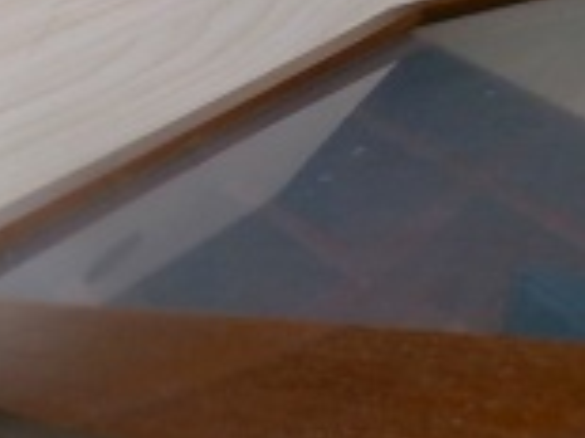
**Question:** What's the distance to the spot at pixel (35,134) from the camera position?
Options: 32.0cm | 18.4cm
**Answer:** 32.0cm

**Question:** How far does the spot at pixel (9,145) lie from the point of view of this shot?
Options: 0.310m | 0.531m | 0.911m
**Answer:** 0.310m

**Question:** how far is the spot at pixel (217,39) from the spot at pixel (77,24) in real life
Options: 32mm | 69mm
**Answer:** 69mm

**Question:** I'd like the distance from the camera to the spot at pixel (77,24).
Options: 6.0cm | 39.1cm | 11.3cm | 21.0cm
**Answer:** 39.1cm

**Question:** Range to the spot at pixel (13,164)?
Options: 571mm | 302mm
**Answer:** 302mm

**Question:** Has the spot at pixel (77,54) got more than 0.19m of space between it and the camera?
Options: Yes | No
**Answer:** Yes

